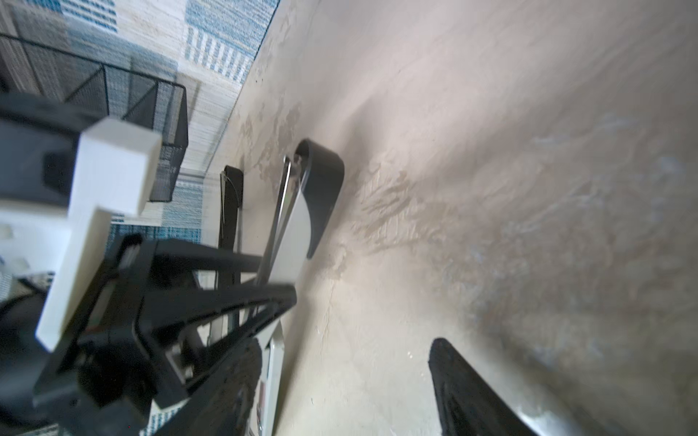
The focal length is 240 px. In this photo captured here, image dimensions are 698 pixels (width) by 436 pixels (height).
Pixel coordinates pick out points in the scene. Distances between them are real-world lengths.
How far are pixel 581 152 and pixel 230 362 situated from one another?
13.4 centimetres

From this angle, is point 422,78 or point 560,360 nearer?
point 560,360

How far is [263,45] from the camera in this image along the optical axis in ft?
1.255

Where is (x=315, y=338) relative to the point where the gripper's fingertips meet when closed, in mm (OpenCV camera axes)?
(-24, 45, 109)

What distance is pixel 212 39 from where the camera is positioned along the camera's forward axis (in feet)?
1.375

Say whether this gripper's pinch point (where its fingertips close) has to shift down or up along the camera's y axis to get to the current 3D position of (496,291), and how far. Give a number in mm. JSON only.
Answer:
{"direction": "up", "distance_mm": 21}

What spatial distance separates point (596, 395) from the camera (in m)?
0.077

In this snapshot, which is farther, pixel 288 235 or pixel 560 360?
pixel 288 235

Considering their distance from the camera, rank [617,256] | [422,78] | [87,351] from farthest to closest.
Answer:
1. [422,78]
2. [87,351]
3. [617,256]

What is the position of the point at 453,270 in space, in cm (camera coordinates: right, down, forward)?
(5.1, 2.4, 11.6)

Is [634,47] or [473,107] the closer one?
[634,47]

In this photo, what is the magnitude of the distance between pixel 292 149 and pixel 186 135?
0.992 ft

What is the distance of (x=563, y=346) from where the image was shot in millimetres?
84

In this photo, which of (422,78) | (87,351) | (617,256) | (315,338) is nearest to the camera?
(617,256)

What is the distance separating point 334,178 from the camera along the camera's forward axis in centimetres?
13.5

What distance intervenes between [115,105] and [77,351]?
0.576 m

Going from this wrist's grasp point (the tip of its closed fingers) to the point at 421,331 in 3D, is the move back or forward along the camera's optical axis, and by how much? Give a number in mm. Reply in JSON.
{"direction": "forward", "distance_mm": 33}

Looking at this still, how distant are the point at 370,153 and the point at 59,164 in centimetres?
14.5

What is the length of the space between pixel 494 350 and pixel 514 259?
3.6 centimetres

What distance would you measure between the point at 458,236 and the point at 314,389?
0.550 feet

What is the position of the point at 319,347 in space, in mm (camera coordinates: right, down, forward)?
(-21, 100, 197)

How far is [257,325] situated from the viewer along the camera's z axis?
0.514 ft

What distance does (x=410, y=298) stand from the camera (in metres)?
0.133

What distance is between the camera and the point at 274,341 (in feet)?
0.600

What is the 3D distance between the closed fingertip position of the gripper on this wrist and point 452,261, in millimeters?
64

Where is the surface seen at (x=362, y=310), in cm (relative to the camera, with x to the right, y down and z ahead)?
(1.1, 5.9, 16.2)

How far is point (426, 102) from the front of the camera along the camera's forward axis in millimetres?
135
